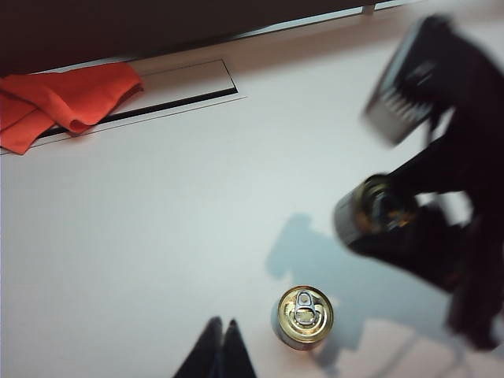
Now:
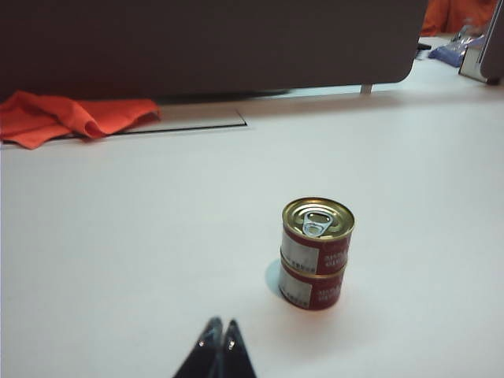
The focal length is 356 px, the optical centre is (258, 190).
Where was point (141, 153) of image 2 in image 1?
[133, 151]
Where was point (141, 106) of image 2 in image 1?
[122, 81]
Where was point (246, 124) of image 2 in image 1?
[235, 88]
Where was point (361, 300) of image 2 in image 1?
[343, 338]
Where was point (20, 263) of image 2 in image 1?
[58, 317]
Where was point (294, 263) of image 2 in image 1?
[287, 338]
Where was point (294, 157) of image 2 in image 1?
[288, 144]
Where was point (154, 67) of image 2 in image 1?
[125, 24]
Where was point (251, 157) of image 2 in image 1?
[245, 149]
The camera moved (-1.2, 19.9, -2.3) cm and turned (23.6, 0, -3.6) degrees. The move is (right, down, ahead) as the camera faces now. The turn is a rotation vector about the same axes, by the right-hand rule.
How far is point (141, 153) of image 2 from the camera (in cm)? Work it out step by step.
In image 1: (133, 151)
Lens distortion: small
With the camera's turn undone = (133, 151) rotated by (-23.6, 0, 3.6) degrees = (126, 293)
Shift in y = 293 − 153 = 140 px
Pixels from centre = 293 − 190 = 103 px
Depth = (focal length × move down − pixels from centre × move ahead) / shift = (356 × 19.9 − 103 × (-2.3)) / 140 = (7084.4 − (-236.9)) / 140 = 7321.3 / 140 = 52.3 cm
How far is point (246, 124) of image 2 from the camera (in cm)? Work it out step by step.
In image 1: (235, 88)
Lens distortion: small
With the camera's turn undone = (235, 88) rotated by (-23.6, 0, 3.6) degrees = (237, 236)
Shift in y = 236 − 124 = 112 px
Pixels from centre = 236 − 190 = 46 px
Depth = (focal length × move down − pixels from centre × move ahead) / shift = (356 × 19.9 − 46 × (-2.3)) / 112 = (7084.4 − (-105.8)) / 112 = 7190.2 / 112 = 64.2 cm
